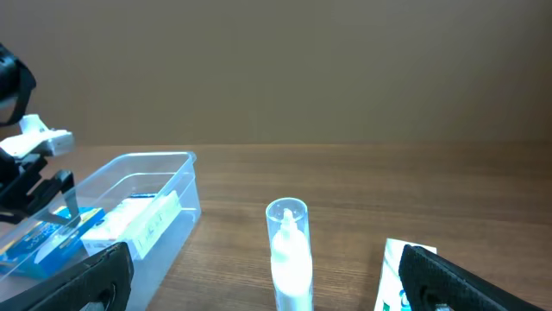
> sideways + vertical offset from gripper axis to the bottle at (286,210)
Right 9 mm and down 45 mm.
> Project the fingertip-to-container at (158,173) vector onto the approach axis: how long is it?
297 mm.
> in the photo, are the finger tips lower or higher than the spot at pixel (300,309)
Higher.
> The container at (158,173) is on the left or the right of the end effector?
Left.
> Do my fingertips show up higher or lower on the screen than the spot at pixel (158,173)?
Lower.
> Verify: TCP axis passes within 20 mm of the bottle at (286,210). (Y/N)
N.
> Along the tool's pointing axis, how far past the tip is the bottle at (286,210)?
89 mm.
